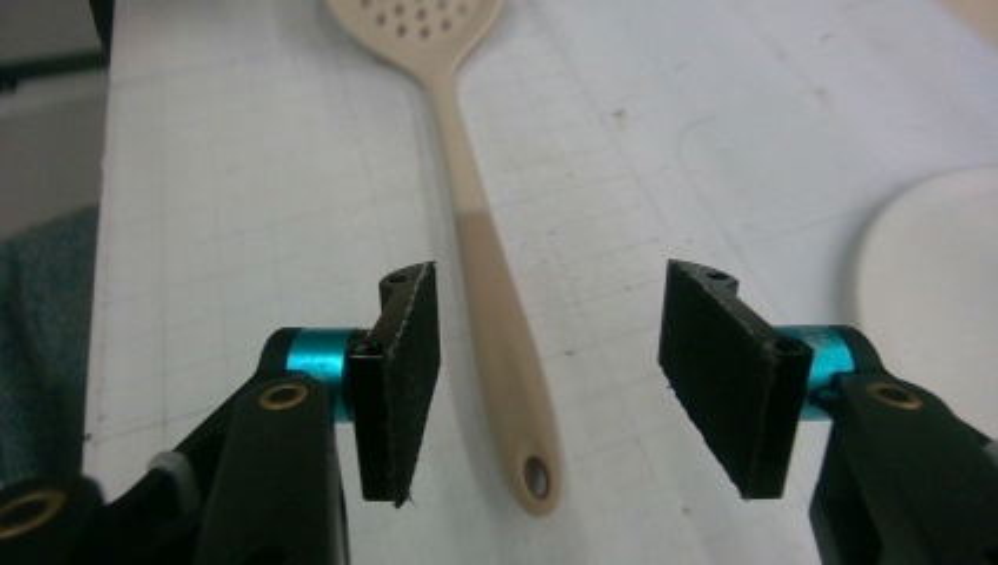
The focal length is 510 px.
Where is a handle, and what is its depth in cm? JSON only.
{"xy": [511, 375], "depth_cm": 18.4}
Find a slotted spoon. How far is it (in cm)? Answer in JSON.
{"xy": [420, 34], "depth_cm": 29.7}
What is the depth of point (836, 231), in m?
0.239
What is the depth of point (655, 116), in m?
0.274
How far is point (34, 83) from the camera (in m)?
1.145
